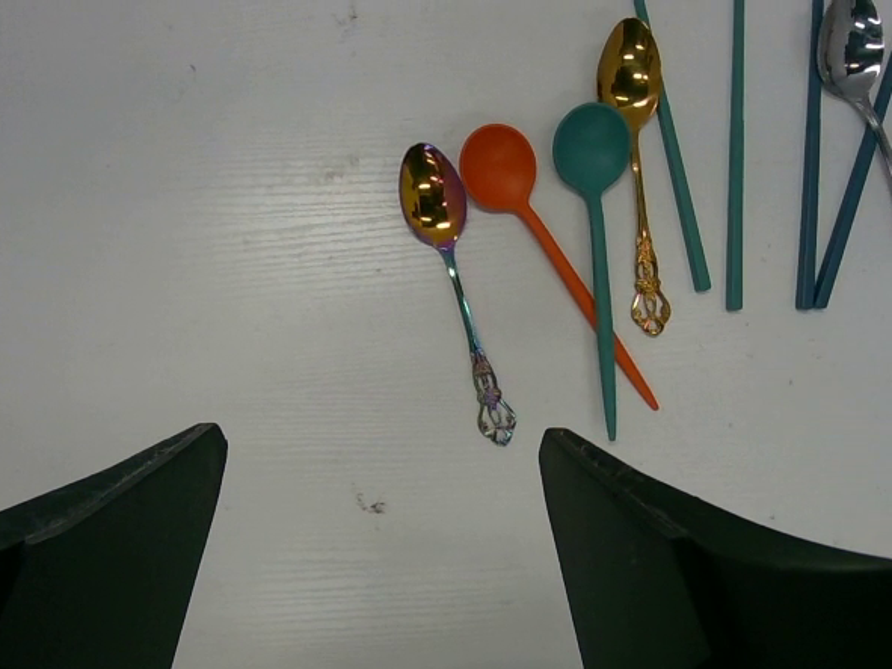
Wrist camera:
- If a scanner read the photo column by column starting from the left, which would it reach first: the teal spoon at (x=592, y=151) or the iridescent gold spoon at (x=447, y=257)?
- the iridescent gold spoon
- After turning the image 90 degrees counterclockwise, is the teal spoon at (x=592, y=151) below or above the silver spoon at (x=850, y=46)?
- below
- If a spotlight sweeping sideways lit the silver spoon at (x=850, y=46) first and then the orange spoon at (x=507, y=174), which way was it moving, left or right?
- left
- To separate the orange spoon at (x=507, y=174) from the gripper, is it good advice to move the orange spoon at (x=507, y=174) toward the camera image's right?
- yes
